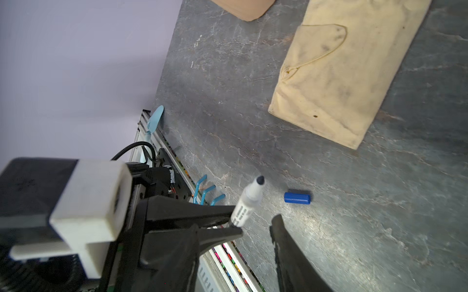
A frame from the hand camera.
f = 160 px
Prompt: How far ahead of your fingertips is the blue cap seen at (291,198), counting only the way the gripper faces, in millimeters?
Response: 113

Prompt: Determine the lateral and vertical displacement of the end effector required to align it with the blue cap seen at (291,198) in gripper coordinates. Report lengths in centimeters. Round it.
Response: right 8, down 9

